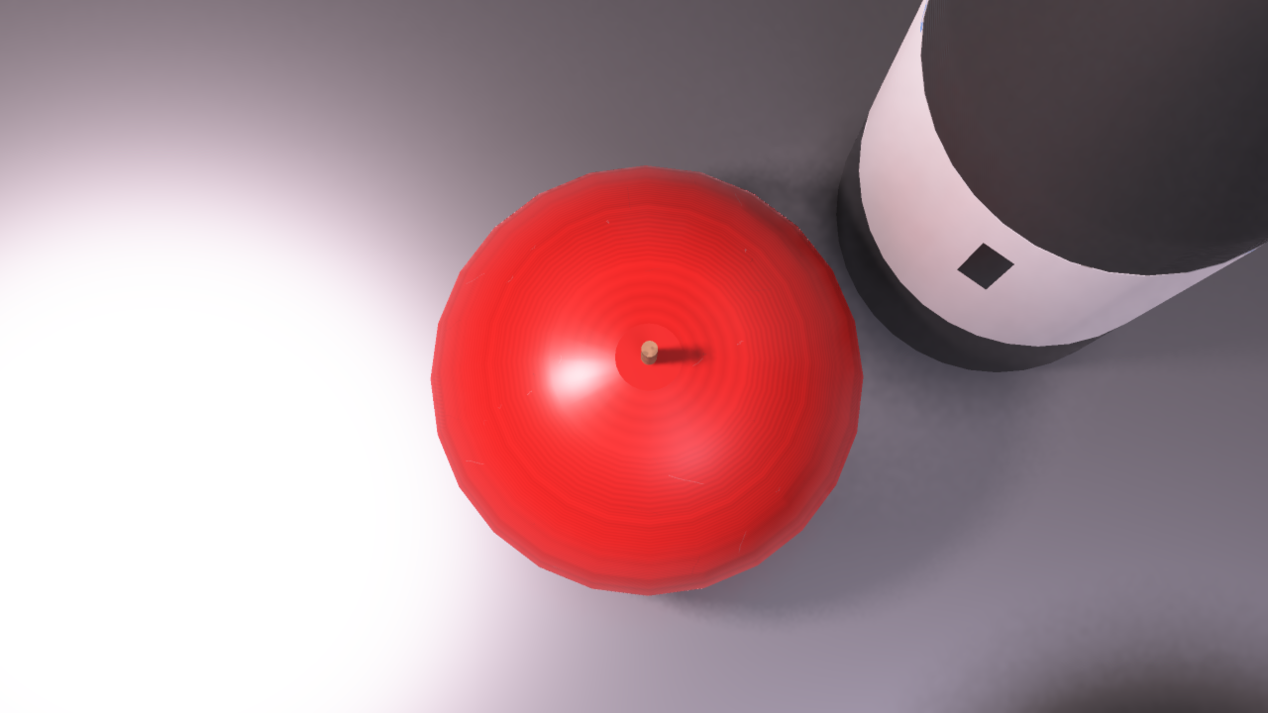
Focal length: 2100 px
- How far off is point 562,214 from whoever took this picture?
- About 34.1cm.
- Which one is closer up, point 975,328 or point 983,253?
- Point 983,253 is closest.
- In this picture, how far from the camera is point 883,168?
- 33.0cm from the camera.
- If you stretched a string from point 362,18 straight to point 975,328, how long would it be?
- ~13.5cm
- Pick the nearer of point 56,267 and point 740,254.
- Point 740,254 is the nearer one.
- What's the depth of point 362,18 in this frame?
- Roughly 40.3cm from the viewpoint.
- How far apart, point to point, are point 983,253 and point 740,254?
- Roughly 4.7cm in a straight line.
